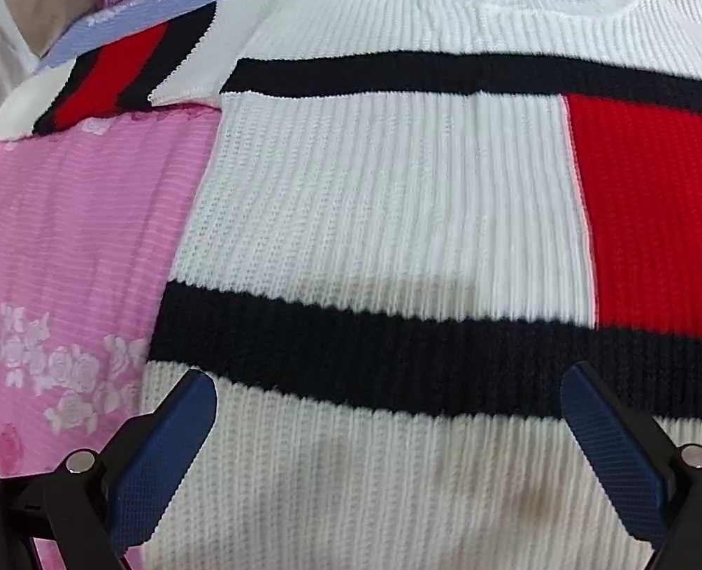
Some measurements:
Along the camera's viewing axis, pixel (168, 129) is 293 mm out.
Measured from the camera, the farther of pixel (184, 362) and the pink floral bedsheet at (59, 237) is the pink floral bedsheet at (59, 237).
The range from the camera to pixel (292, 264) is 219 mm.
Comparing pixel (354, 222) with pixel (477, 19), the object at greater depth is pixel (477, 19).
The distance between the camera and pixel (282, 392) comes out to 195 mm.
The real-world distance between the pink floral bedsheet at (59, 237) and pixel (568, 325) is approximately 336 mm.
Pixel (568, 325) appears at a camera distance of 184 mm.
